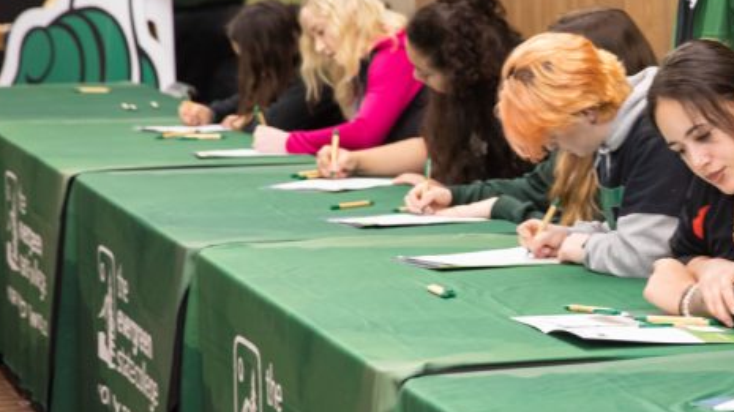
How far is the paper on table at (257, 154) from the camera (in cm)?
628.7
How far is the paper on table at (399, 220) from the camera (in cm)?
497.7
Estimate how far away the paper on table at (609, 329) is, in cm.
353.1
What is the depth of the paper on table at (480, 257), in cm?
431.6
